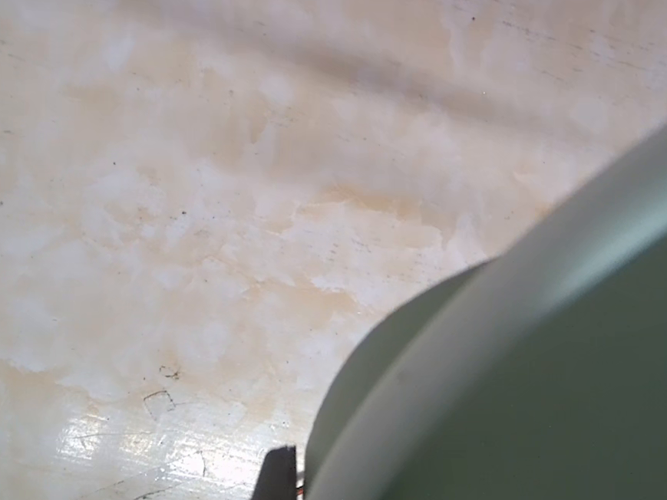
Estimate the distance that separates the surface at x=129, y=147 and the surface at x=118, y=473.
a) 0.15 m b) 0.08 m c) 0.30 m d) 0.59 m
a
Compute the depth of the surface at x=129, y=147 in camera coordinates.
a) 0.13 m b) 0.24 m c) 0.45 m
b
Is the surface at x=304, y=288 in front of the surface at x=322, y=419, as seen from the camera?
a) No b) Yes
a
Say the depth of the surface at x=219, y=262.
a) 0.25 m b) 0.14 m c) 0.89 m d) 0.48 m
a
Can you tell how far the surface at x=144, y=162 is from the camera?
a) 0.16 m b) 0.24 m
b
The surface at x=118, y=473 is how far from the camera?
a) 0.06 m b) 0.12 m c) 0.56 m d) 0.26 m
d
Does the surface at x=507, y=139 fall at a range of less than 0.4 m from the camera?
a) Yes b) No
a
